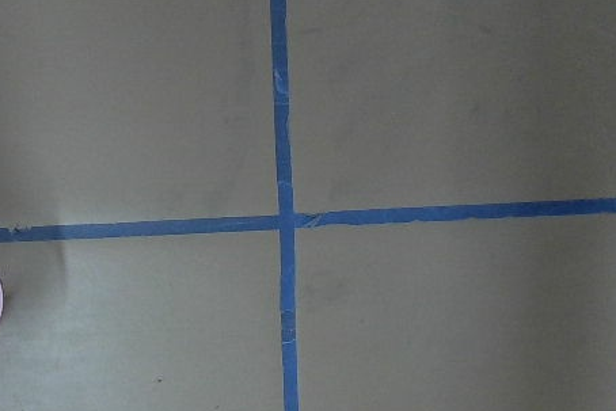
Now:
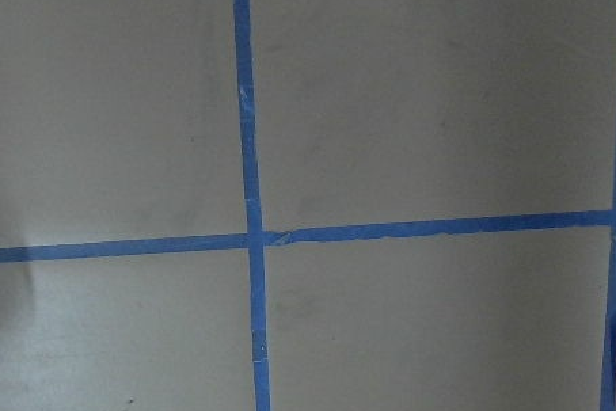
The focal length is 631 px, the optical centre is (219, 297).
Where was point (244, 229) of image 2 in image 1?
[276, 211]
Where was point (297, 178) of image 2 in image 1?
[330, 161]
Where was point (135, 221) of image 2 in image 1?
[167, 202]
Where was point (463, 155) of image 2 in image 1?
[494, 140]
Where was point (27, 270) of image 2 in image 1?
[60, 249]
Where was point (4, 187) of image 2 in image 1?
[39, 166]
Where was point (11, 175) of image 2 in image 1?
[46, 154]
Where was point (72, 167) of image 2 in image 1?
[107, 147]
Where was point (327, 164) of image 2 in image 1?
[359, 148]
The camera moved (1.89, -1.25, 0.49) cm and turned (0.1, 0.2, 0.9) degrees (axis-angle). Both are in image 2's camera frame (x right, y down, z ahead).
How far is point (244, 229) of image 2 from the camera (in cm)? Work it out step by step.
Match in image 1: (276, 211)
Lens distortion: small
Without the rotation = (276, 211) rotated by (-0.1, -0.2, -0.9) degrees = (272, 211)
Parallax in x = 272 - 244 = 28 px
Pixels from centre = 272 - 219 = 53 px
Depth = (focal length * move right - pixels from centre * move ahead) / parallax = (631 * 1.89 - 53 * 0.49) / 28 = (1192.59 - 25.97) / 28 = 1166.62 / 28 = 41.7 cm
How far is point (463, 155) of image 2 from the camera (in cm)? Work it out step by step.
Match in image 1: (494, 140)
Lens distortion: small
Without the rotation = (494, 140) rotated by (-0.1, -0.2, -0.9) degrees = (489, 137)
Parallax in x = 489 - 463 = 26 px
Pixels from centre = 489 - 219 = 270 px
Depth = (focal length * move right - pixels from centre * move ahead) / parallax = (631 * 1.89 - 270 * 0.49) / 26 = (1192.59 - 132.3) / 26 = 1060.29 / 26 = 40.8 cm
